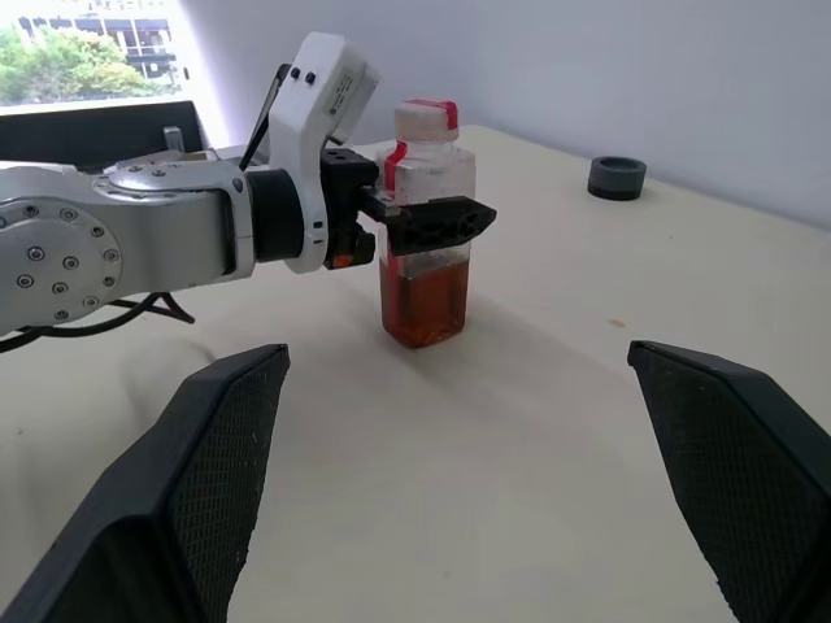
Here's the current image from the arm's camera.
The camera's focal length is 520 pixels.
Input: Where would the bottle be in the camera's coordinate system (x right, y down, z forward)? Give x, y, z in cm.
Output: [0.9, -1.8, 33.3]
